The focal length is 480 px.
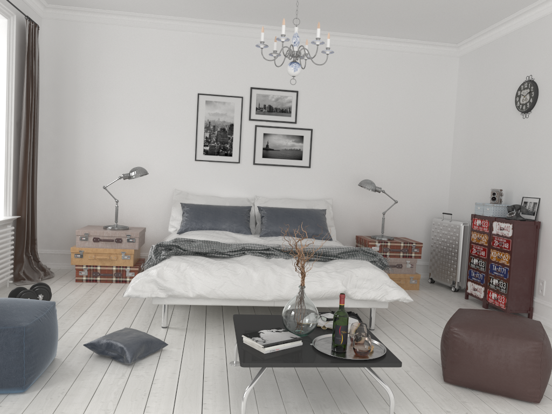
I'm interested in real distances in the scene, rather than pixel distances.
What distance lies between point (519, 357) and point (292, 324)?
1.30m

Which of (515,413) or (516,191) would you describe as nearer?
(515,413)

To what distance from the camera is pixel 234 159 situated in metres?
5.87

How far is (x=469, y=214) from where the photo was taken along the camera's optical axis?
5.75m

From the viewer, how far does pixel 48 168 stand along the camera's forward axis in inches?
220

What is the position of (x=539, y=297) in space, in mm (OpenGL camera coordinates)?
(2471, -852, -4485)

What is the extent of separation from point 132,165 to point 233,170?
1197mm

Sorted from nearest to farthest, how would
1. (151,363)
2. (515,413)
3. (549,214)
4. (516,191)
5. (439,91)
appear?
(515,413), (151,363), (549,214), (516,191), (439,91)

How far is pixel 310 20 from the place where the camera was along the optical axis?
5477mm

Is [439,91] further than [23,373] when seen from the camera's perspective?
Yes

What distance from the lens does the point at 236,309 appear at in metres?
4.34

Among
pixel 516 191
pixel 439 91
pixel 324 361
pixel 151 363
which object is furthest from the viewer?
pixel 439 91

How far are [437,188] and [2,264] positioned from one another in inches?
199

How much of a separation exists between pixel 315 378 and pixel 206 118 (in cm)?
373

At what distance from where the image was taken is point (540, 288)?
4.46 m

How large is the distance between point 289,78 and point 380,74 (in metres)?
1.18

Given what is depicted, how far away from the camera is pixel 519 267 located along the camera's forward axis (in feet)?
14.7

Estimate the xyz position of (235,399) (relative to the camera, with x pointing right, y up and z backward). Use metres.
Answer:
(-0.22, -1.04, -2.58)

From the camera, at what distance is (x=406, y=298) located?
367cm

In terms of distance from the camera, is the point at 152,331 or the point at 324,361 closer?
the point at 324,361

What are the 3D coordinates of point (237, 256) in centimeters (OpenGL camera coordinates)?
(-33, -42, -407)

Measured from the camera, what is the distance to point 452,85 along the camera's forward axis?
618cm

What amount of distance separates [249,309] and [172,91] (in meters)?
2.88
